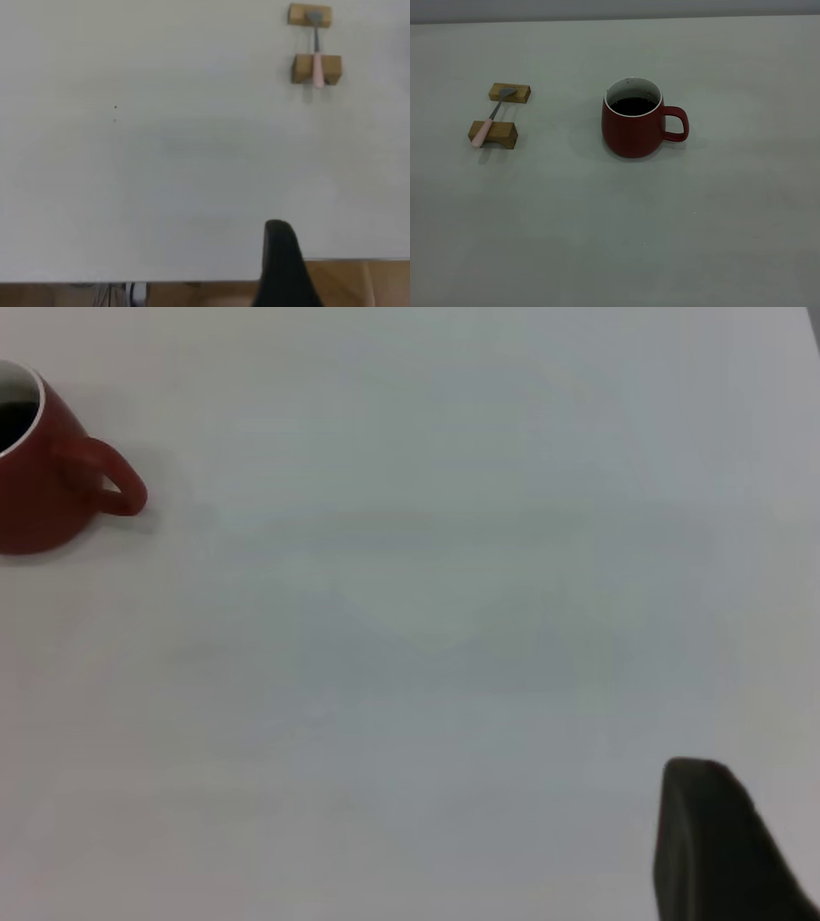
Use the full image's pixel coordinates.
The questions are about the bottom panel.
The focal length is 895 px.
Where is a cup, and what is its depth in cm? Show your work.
Location: (27, 492)
Opposite edges: (53, 390), (53, 549)
Apparent size = 549 - 390 = 159 px
Physical size ≈ 9.4 cm
Depth = focal length * physical size / apparent size = 895 * 9.4 / 159 = 52.9 cm
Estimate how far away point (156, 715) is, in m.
0.49
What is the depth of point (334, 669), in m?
0.50
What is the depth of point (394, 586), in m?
0.53
